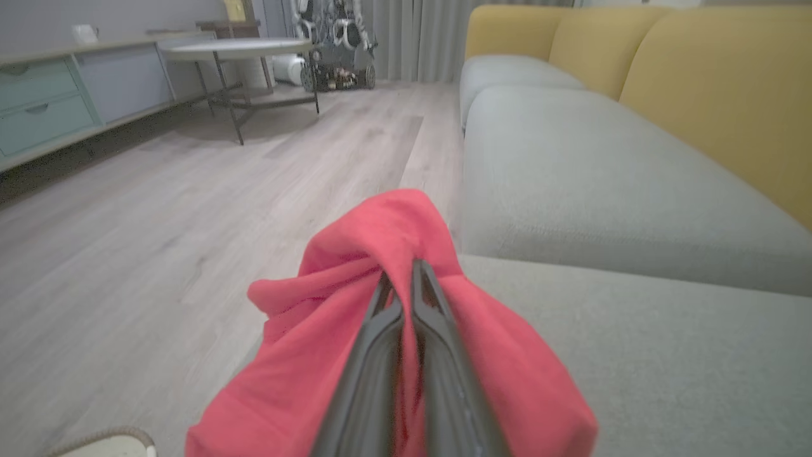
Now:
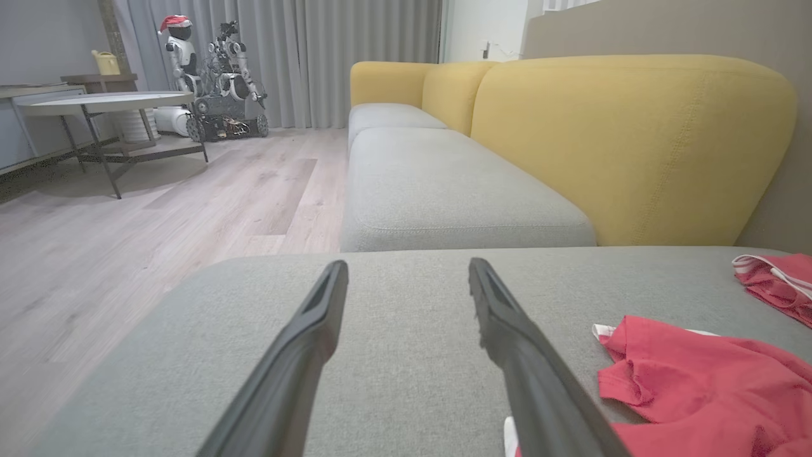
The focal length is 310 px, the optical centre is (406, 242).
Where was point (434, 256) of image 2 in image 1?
[641, 293]
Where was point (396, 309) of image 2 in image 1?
[620, 390]
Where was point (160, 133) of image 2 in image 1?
[277, 81]
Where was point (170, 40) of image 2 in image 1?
out of view
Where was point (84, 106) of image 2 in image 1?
[215, 53]
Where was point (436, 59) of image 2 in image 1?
[571, 2]
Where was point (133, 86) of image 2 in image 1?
[256, 32]
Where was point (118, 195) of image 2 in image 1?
[241, 142]
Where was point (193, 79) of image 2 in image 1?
[309, 25]
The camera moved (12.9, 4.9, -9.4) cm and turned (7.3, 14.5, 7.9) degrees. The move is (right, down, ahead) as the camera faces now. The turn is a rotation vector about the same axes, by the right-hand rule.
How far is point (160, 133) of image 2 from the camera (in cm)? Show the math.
Match in image 1: (277, 81)
Lens distortion: too large to triangulate
Depth ≈ 292.0 cm
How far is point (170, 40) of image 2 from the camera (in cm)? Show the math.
Match in image 1: out of view, so can't triangulate
Depth ≈ 271.7 cm
